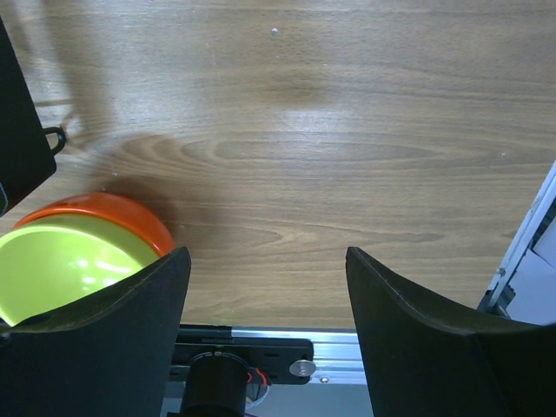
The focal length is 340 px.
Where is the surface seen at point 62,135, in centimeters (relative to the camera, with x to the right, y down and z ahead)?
(-15.0, -5.1, 23.1)

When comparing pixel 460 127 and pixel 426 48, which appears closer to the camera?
pixel 426 48

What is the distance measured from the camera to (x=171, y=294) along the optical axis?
0.12m

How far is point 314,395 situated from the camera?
0.41 metres

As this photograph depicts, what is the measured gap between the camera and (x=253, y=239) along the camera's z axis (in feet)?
0.94

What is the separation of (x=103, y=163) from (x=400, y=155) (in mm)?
215

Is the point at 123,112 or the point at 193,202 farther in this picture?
the point at 193,202

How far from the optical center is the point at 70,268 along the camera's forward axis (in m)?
0.24

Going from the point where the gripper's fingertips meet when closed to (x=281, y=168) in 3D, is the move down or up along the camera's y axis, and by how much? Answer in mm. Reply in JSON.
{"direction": "up", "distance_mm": 50}

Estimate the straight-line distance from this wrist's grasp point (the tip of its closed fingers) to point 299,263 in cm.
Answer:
15.5

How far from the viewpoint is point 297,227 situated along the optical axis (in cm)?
27.8

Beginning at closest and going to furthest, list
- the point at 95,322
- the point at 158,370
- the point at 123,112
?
the point at 95,322 → the point at 158,370 → the point at 123,112

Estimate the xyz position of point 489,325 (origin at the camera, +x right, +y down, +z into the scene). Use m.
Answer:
(0.040, 0.022, 0.064)

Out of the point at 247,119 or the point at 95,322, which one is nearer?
the point at 95,322

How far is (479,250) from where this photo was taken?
0.29m

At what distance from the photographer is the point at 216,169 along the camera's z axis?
25.0 centimetres

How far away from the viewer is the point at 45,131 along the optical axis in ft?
0.75

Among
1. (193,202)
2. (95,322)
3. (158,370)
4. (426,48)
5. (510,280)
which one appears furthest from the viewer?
(510,280)

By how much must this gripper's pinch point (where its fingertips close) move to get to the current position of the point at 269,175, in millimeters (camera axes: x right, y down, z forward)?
(-2, -45, 104)

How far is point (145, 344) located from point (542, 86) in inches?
10.56

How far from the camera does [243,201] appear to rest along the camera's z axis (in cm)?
26.4

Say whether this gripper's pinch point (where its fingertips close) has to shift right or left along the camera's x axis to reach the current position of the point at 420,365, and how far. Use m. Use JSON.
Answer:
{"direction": "right", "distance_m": 0.035}

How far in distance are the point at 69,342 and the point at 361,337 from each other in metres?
0.09

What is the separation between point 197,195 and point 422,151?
0.553ft

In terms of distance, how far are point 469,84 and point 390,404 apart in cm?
20.5

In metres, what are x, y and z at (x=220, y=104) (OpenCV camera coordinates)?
(-0.040, -0.069, 0.224)

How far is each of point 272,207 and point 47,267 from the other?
0.16m
